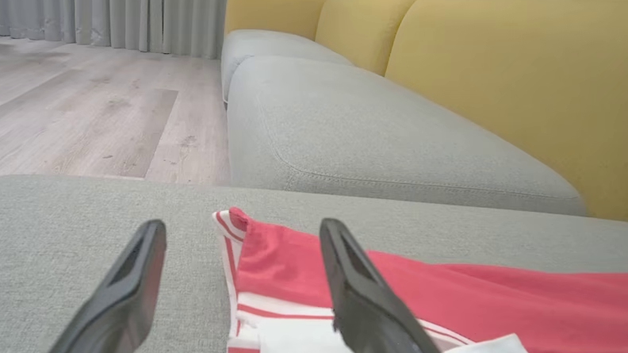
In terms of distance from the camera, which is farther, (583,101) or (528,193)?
(583,101)

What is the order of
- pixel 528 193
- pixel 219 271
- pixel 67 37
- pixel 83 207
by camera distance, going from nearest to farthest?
pixel 219 271 < pixel 83 207 < pixel 528 193 < pixel 67 37

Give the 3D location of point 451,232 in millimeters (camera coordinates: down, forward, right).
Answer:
(52, 385, 126)

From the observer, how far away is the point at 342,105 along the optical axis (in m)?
0.861

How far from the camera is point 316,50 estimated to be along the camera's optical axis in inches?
75.99

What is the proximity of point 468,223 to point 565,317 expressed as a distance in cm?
16.8

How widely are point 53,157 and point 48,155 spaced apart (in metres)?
0.023

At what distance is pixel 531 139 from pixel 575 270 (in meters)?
0.635

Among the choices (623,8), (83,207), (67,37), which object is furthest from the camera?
(67,37)

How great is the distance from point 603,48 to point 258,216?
0.780m

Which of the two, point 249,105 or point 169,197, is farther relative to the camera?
point 249,105

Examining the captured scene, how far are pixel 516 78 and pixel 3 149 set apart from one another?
58.99 inches

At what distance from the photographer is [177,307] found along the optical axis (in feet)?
0.719

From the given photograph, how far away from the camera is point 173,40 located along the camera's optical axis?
10.962 ft

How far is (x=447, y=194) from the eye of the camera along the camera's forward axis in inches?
25.28

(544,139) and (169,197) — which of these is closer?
(169,197)

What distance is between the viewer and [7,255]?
23.1cm

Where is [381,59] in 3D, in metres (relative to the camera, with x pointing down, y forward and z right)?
(-0.484, 1.713, 0.271)

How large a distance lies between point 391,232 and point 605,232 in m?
0.267

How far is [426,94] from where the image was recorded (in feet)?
4.425

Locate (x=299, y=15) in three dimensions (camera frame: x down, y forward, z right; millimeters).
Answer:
(-1067, 2662, -106)

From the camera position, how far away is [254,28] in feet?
8.754

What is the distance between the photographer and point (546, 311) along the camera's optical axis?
256 millimetres
